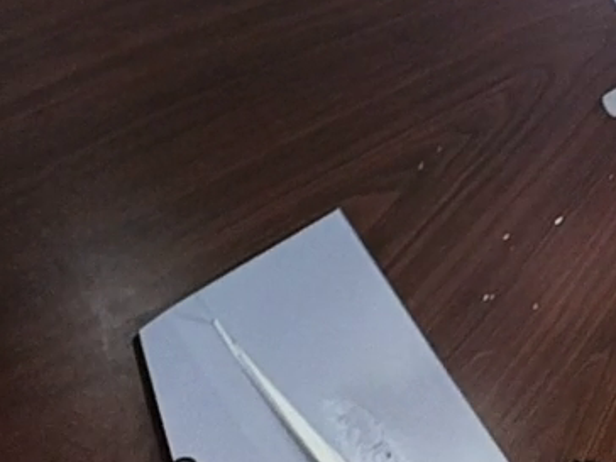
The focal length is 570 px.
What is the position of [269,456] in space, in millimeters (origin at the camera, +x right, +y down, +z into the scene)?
(-19, 101, 245)

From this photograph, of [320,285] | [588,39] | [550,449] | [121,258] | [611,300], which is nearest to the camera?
[121,258]

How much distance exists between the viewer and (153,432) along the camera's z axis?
22.9 cm

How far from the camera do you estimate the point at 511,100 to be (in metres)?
0.408

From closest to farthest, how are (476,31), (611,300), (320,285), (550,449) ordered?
1. (320,285)
2. (550,449)
3. (611,300)
4. (476,31)

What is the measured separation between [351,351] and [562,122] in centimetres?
28.3

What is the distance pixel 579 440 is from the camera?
1.074 feet

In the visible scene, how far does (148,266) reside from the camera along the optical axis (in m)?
0.253

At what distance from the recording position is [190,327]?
25.0 cm

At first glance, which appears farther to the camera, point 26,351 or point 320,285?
point 320,285

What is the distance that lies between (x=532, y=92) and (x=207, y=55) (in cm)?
26.7

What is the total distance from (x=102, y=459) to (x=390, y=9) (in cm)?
33.5

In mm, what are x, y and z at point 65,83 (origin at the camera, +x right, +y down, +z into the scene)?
(-122, -71, 261)

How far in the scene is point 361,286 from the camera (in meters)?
0.296

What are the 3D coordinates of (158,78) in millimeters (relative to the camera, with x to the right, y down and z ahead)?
(-79, -78, 285)

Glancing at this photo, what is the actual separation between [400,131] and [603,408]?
237mm

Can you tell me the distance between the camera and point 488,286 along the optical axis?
1.102ft

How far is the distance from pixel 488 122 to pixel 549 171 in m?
0.064

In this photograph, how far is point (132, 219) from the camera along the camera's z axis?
0.257m

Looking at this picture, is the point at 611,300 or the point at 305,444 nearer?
the point at 305,444

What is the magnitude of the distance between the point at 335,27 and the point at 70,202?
203mm

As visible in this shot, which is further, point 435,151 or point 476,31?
point 476,31

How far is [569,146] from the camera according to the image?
424 millimetres
